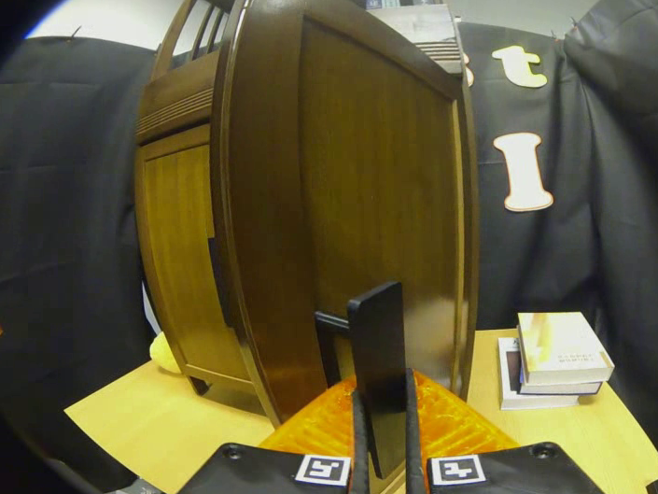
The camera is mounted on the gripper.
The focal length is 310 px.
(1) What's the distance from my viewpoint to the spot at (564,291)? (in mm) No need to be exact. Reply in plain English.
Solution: I'd say 847 millimetres.
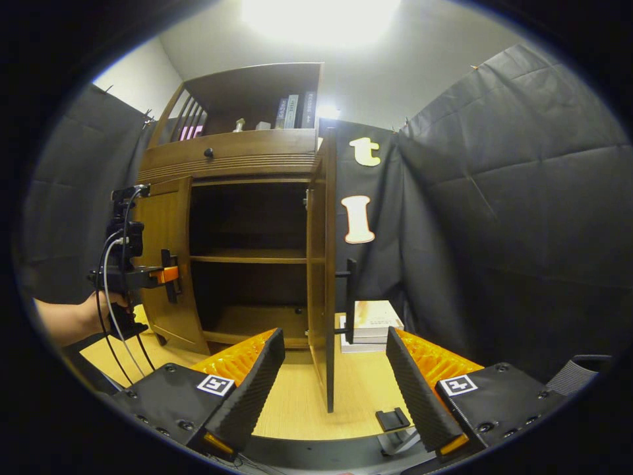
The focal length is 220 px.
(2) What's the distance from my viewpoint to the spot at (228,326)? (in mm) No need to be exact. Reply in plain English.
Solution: I'd say 644 millimetres.
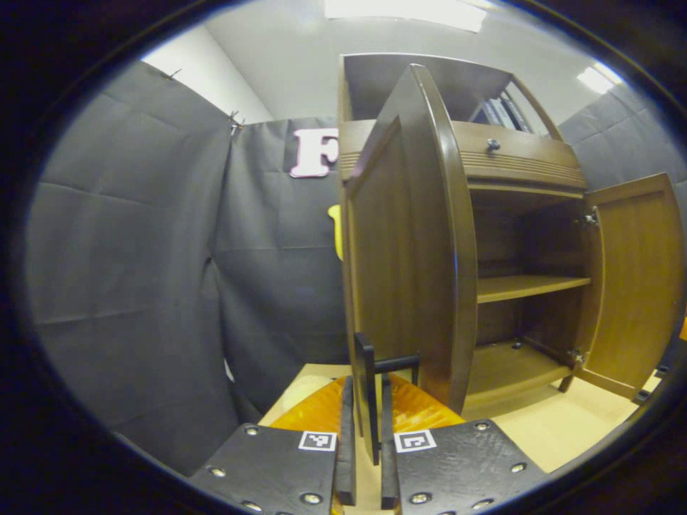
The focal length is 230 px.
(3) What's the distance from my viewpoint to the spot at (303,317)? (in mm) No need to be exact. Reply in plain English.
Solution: I'd say 978 millimetres.
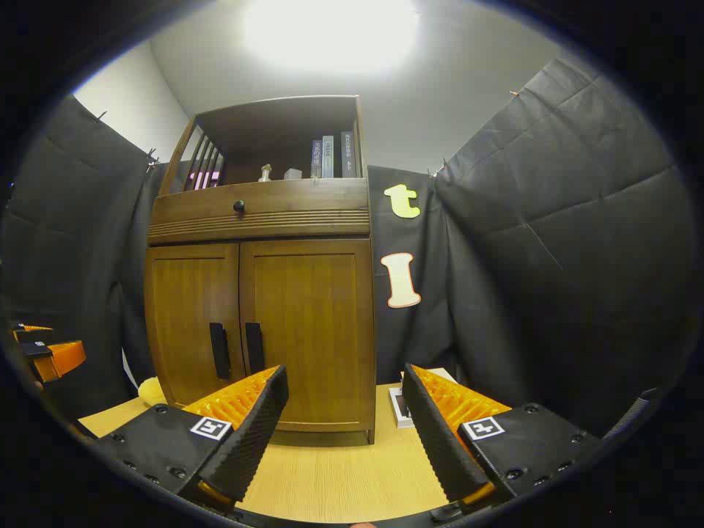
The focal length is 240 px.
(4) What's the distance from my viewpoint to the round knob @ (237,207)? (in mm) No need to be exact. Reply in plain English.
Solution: I'd say 448 millimetres.
